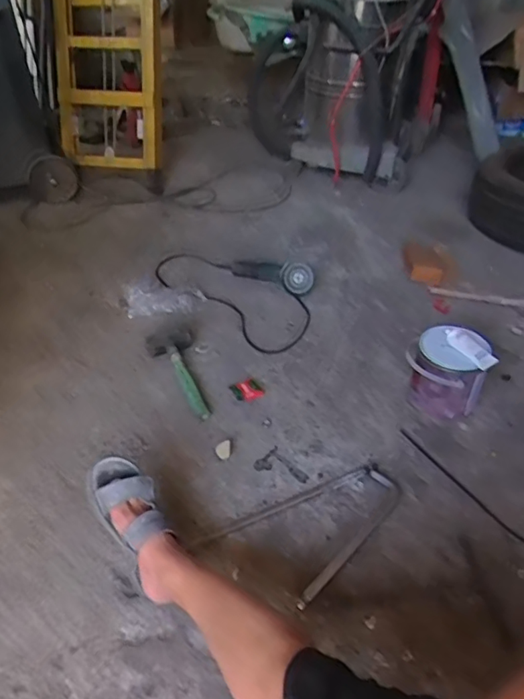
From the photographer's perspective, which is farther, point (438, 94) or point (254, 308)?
point (438, 94)

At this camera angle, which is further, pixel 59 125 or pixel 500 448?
pixel 59 125

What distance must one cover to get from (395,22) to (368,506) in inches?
68.69

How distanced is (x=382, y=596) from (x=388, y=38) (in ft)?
6.045

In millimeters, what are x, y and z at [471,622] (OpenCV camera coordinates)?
(344, 449, 885)

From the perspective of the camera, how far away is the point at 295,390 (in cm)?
132.3

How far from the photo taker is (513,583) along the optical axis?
0.939 m

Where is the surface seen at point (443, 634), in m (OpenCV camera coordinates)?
(0.294, 0.462, 0.871)

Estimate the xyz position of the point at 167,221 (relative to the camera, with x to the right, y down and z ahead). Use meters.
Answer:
(-0.335, -0.453, 1.900)

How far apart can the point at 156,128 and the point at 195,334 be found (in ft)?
3.496

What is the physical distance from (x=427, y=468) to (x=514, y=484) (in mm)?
175

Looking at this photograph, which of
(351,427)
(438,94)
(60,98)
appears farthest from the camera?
(438,94)

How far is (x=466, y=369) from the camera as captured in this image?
1.132m

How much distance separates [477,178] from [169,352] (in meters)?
1.252

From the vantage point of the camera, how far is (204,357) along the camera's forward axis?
4.721 ft

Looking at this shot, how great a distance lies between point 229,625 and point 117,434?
626mm

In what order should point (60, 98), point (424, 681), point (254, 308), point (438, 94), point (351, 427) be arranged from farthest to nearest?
1. point (438, 94)
2. point (60, 98)
3. point (254, 308)
4. point (351, 427)
5. point (424, 681)

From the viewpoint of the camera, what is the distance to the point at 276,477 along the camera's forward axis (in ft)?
3.662

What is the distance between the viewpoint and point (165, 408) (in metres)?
1.287

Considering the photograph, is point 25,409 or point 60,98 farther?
point 60,98

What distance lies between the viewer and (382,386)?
131.6 centimetres

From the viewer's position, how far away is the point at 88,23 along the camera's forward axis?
216.8 centimetres

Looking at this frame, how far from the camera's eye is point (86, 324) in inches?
61.44
